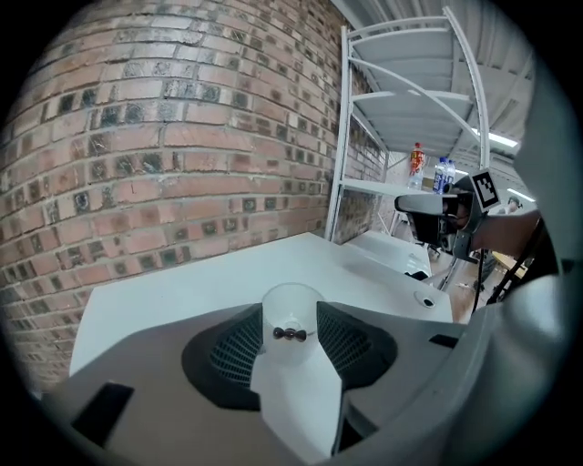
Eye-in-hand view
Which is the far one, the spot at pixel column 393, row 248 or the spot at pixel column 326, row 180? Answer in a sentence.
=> I think the spot at pixel column 393, row 248.
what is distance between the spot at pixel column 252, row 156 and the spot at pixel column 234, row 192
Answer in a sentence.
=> They're about 123 millimetres apart.
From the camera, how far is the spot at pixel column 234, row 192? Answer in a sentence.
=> The depth is 376 millimetres.
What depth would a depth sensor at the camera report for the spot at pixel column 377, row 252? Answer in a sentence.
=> The camera is 883 millimetres from the spot at pixel column 377, row 252.
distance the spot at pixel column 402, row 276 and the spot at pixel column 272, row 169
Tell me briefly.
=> About 556 millimetres.
